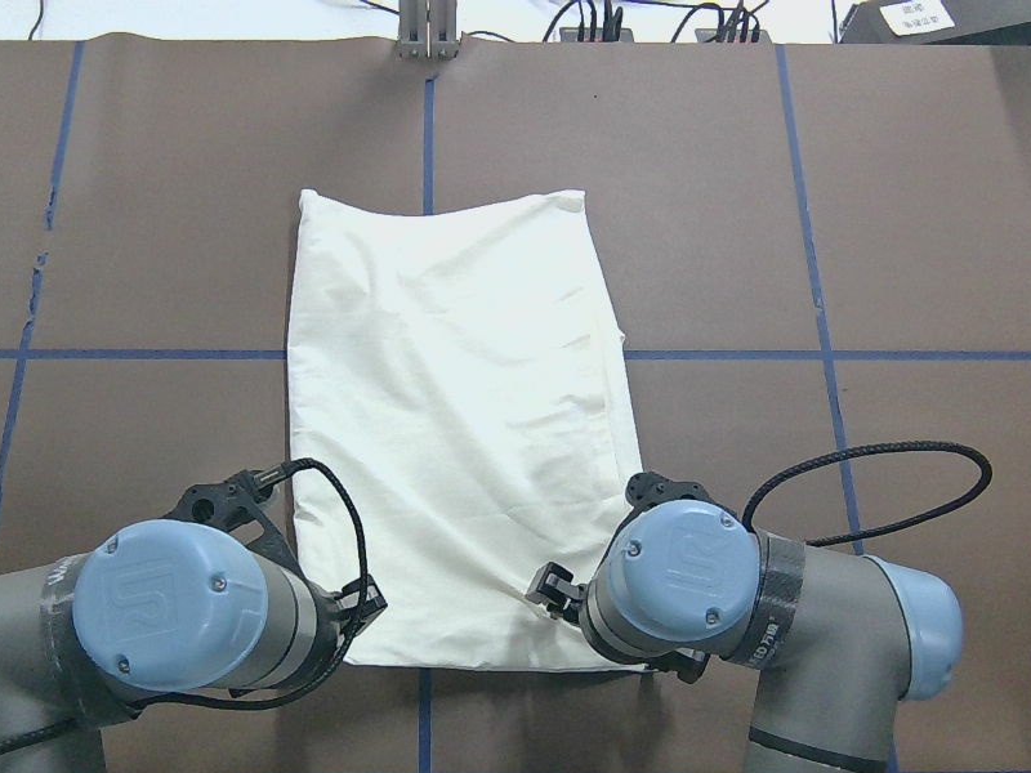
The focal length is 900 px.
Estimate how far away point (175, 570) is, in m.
0.399
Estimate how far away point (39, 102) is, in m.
1.006
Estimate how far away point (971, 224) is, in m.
0.963
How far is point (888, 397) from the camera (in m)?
0.890
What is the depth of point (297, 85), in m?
1.022
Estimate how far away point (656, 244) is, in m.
0.945
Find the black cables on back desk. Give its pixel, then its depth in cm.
(592, 16), 113.8 cm
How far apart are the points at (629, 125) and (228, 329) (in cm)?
49.7
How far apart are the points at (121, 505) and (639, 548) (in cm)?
53.3
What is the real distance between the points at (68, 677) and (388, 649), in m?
0.348
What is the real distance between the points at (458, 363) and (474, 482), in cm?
12.4
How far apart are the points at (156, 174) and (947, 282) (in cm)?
84.5
